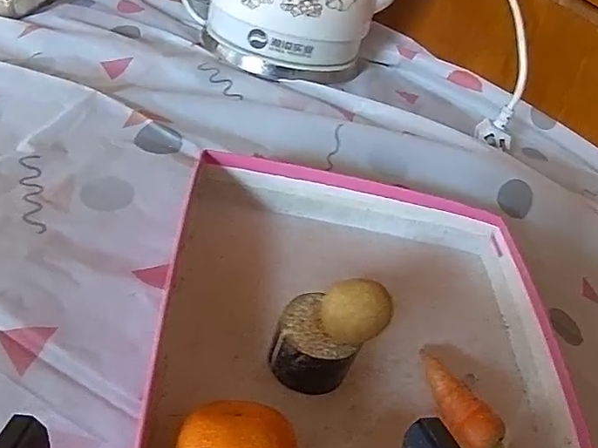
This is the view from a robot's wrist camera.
> If air were blown at the carrot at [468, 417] from the outside inward toward the photo's middle, which way would the carrot be pushed, right or left?
[A] right
[B] left
[B] left
> Is the carrot closer to the image's right edge than to its left edge?
[A] yes
[B] no
[A] yes
